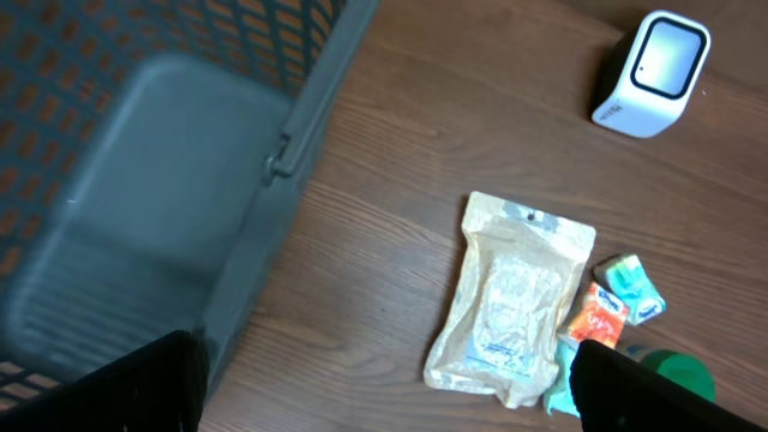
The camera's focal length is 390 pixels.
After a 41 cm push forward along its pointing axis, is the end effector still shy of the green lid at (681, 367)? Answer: No.
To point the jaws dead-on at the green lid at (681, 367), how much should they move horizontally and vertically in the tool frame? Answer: 30.2 cm to the right, 23.9 cm down.
